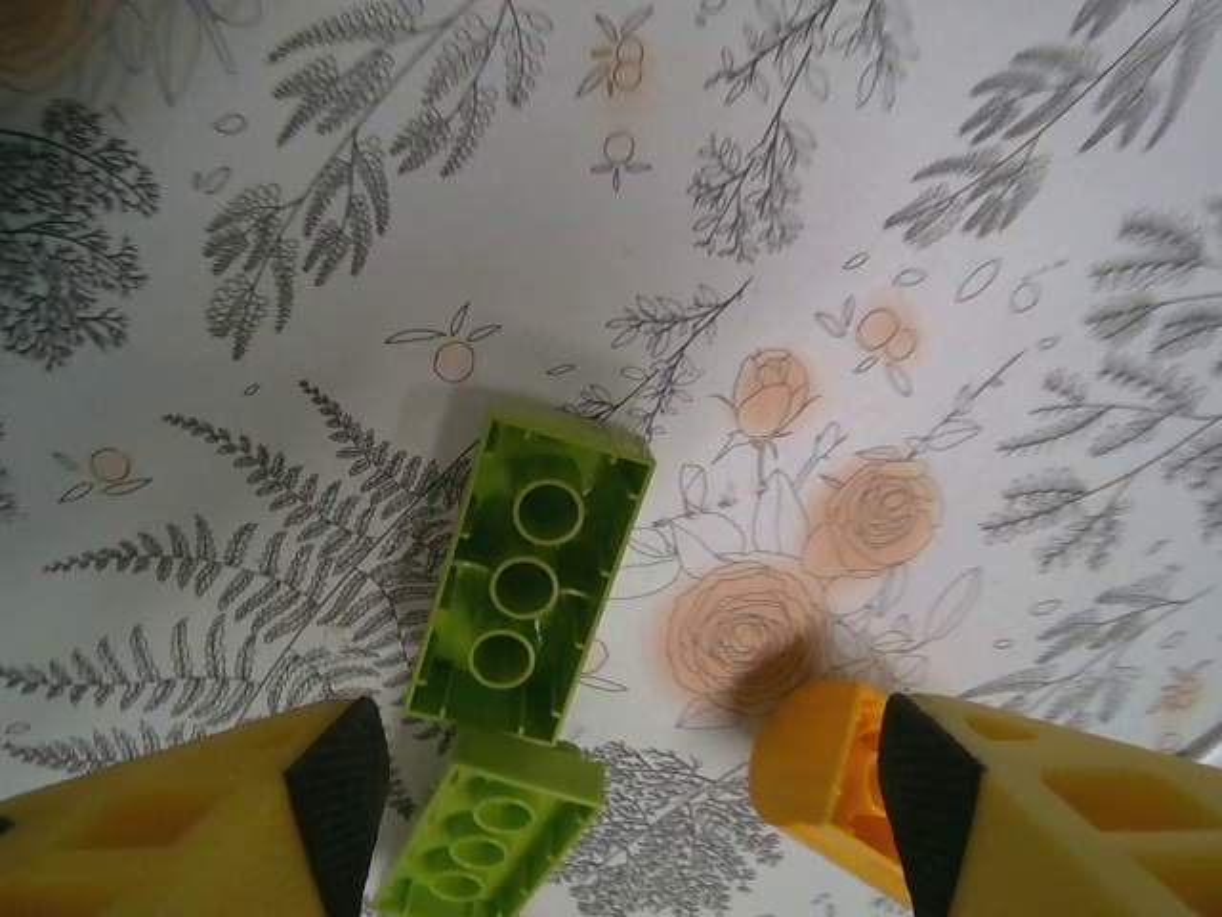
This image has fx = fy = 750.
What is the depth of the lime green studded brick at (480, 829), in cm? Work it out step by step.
Physical size ≈ 3.0 cm
Endpoints: (430, 804), (555, 867)
Size in pixels = sqrt((555 - 430)^2 + (867 - 804)^2) = 140 px
Depth = focal length * physical size / size in pixels = 750 * 3.0 / 140 = 16.1 cm
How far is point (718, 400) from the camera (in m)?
0.16
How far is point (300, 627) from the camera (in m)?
0.16
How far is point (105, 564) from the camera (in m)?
0.16
